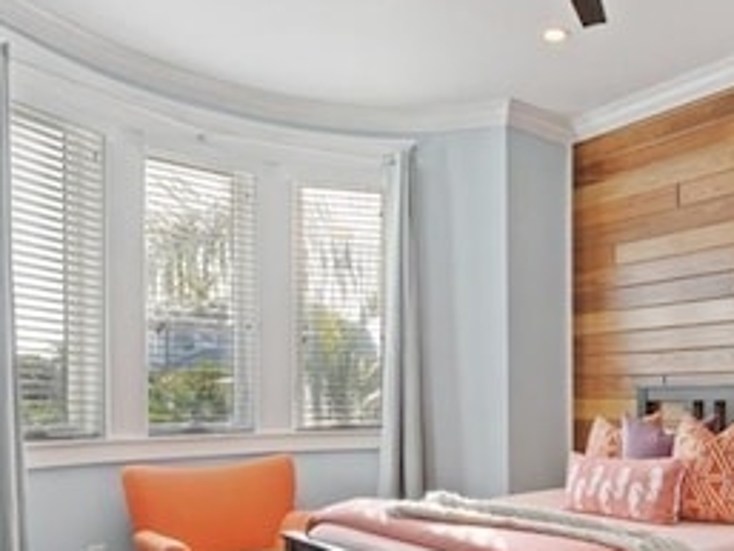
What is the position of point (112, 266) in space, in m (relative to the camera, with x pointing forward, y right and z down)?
(4.27, -1.15, 0.00)

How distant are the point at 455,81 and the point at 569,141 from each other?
0.92m

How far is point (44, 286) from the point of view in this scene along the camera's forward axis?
4060 millimetres

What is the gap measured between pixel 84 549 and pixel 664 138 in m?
3.61

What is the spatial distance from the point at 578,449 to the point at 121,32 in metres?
3.21

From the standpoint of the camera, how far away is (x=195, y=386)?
4.44 m

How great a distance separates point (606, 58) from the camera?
389cm

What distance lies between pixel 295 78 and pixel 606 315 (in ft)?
7.00

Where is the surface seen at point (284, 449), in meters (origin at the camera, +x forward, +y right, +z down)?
(4.49, -0.42, 1.00)

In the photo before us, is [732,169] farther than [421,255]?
No

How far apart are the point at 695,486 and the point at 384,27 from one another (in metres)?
2.48

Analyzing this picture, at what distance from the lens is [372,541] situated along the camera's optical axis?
2606mm

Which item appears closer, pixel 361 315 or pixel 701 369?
pixel 701 369

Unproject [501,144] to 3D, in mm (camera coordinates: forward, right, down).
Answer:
(4575, 818, -757)

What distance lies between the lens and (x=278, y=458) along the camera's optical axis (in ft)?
13.9

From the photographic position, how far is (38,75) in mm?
4064

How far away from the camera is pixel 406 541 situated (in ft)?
8.21

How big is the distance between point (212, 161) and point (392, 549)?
2.77m

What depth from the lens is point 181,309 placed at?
14.6 feet

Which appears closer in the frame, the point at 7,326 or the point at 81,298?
the point at 7,326

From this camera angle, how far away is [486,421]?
4435 millimetres
